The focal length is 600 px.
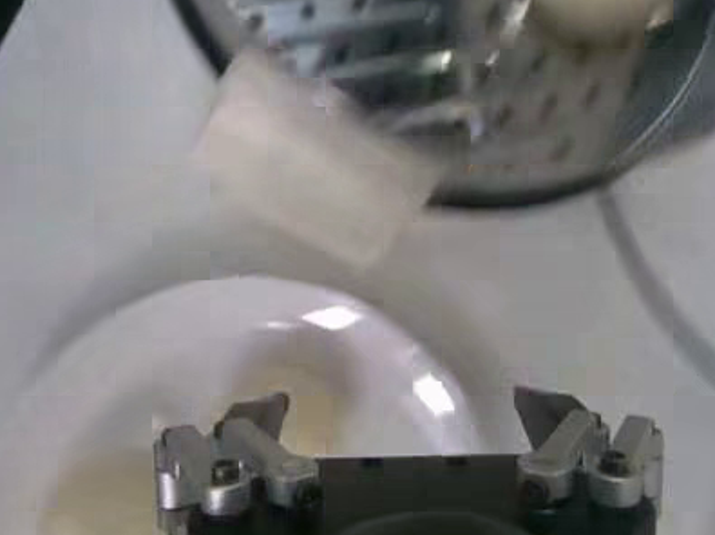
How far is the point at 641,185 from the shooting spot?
440 mm

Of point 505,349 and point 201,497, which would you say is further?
point 505,349

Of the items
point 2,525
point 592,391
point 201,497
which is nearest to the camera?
point 201,497

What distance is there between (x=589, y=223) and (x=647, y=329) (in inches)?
3.50

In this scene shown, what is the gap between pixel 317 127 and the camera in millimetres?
219

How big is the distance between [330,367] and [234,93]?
8.63 inches

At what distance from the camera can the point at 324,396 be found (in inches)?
15.42

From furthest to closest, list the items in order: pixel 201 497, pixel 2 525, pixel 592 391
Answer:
1. pixel 592 391
2. pixel 2 525
3. pixel 201 497

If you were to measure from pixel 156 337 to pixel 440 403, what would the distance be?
18.5cm

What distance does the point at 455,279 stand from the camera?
0.417 metres

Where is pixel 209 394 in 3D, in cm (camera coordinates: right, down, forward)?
(-9.3, 8.1, 38.4)

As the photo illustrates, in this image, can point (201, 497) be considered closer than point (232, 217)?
Yes

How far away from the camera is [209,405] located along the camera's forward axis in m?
0.384

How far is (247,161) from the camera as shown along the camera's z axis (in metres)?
0.231

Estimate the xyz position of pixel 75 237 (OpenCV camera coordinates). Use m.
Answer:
(-0.181, -0.019, 0.395)

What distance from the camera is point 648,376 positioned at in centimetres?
42.3

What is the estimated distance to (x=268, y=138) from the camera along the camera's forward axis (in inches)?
8.82

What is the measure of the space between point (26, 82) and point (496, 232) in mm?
331

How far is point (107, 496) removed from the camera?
0.371 m

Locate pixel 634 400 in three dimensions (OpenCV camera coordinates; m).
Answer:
(0.199, 0.096, 0.419)

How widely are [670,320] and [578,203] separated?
0.111 metres

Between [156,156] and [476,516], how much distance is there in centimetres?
34.2

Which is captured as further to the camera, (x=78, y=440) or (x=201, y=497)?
(x=78, y=440)
